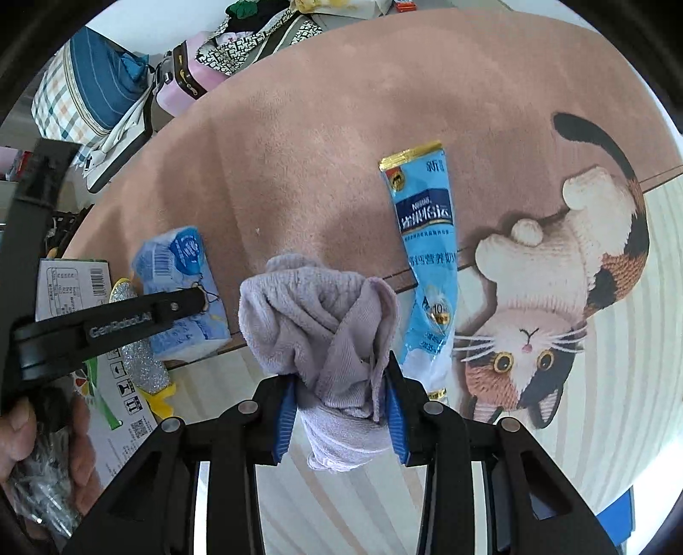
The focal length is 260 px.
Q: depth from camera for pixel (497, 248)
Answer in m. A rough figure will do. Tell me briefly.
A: Approximately 0.19 meters.
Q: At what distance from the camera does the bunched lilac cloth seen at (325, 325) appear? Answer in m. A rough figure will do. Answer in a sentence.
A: The bunched lilac cloth seen at (325, 325) sits about 0.10 meters away.
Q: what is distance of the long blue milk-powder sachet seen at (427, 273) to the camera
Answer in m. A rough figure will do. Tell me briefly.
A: Maybe 0.18 meters.
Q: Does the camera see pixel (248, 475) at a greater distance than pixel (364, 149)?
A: no
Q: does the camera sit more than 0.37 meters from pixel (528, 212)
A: no
